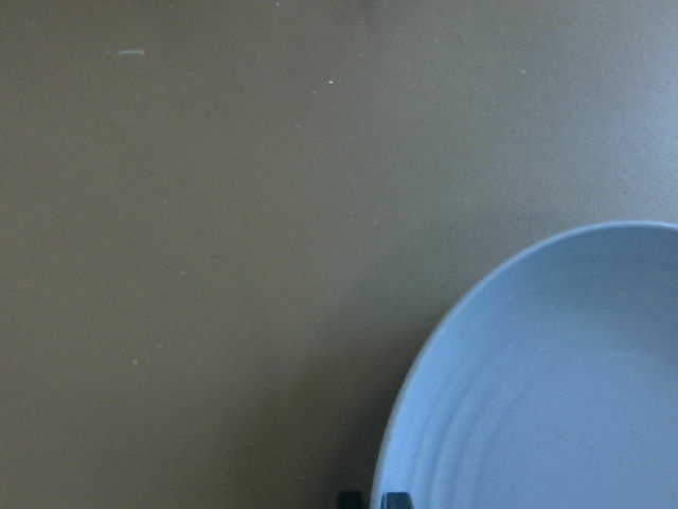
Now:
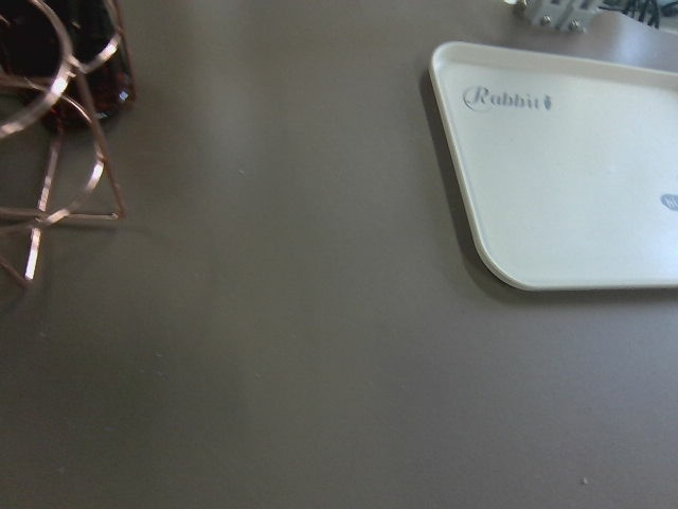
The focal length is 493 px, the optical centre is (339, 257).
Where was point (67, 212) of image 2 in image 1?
out of view
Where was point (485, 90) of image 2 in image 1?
out of view
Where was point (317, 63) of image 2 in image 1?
out of view
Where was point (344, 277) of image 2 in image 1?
out of view
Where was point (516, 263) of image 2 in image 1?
out of view
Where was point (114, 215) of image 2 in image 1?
out of view
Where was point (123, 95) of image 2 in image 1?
out of view
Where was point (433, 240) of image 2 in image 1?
out of view
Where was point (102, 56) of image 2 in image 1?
out of view
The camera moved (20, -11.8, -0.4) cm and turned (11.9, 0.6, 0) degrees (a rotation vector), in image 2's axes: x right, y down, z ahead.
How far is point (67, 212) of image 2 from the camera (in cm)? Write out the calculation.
Same point in image 1: out of view, so can't triangulate
Depth ≈ 28.2 cm
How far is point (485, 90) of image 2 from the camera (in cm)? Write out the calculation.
Same point in image 1: out of view, so can't triangulate
Depth ≈ 41.9 cm
